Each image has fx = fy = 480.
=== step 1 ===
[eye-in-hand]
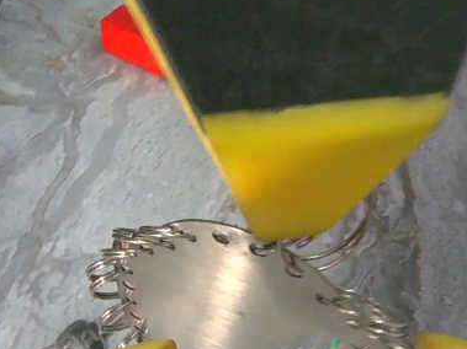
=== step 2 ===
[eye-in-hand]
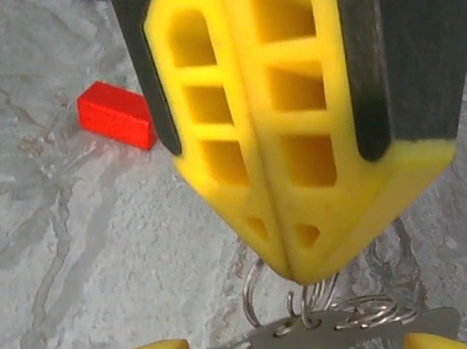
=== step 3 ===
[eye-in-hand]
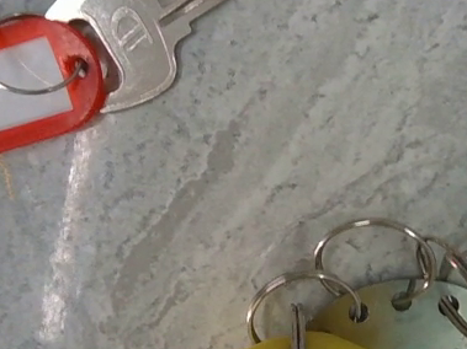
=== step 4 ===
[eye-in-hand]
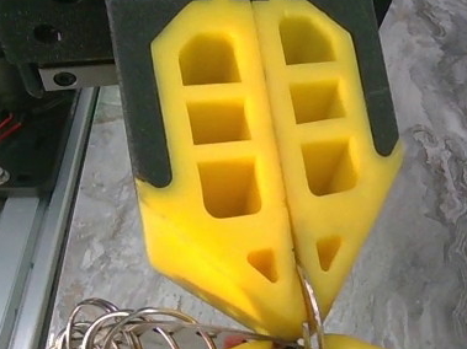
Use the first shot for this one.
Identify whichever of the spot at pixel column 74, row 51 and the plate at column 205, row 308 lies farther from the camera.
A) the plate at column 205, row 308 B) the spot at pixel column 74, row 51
B
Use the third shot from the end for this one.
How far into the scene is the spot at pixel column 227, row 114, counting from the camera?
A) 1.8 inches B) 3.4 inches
B
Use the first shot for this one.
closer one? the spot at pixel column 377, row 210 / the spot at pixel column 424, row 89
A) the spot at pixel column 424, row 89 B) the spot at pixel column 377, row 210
A
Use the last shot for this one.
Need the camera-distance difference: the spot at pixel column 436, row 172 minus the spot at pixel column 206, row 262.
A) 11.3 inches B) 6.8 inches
A
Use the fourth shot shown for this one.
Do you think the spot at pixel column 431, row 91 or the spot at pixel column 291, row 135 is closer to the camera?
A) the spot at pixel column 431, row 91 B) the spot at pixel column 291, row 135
B
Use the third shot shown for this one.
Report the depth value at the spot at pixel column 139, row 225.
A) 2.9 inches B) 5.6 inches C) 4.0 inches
C
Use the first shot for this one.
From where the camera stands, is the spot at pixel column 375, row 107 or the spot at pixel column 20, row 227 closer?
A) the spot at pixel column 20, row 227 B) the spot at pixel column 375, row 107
B
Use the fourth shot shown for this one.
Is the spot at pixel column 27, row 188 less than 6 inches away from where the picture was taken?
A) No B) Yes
A
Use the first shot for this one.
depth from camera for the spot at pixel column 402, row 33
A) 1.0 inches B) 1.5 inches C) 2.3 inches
C
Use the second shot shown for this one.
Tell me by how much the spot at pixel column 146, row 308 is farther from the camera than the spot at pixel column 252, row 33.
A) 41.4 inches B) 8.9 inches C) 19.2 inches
B
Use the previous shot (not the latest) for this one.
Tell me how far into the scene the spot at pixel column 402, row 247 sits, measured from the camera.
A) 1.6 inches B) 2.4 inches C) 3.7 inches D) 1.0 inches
C
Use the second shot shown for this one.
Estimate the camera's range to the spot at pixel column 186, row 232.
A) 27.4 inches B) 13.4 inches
B
